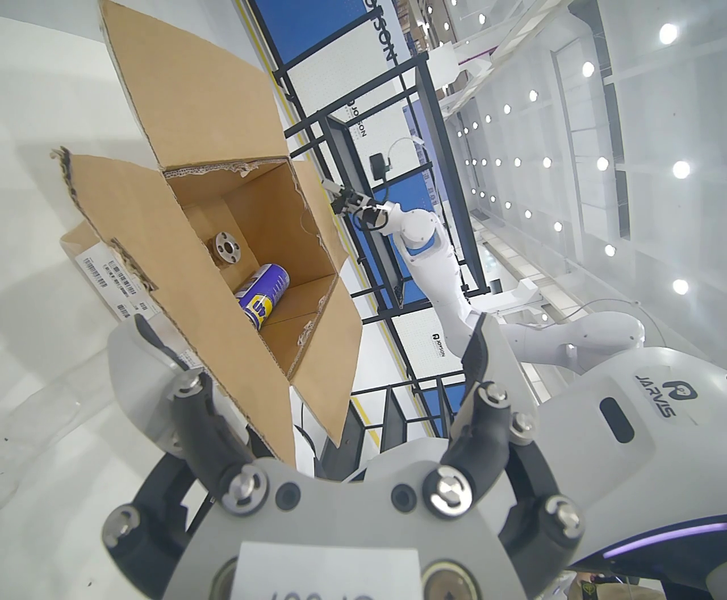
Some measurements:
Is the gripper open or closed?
It's open.
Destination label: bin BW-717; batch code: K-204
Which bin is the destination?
The destination is bin BW-717.
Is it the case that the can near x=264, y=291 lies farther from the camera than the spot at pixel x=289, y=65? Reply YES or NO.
NO
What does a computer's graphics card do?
It processes and renders images so they can be shown on a display.
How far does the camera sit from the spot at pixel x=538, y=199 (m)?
4.83 metres
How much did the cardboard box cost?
I can't tell the cardboard box's price from the photo.
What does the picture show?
A gripper is near an open cardboard box holding a blue and yellow can and a round metal part with holes, with a white robot arm beyond it in a brightly lit hall.
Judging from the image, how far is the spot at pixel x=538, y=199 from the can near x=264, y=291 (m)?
6.01 metres
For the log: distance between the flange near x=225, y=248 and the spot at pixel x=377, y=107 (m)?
1.05 metres
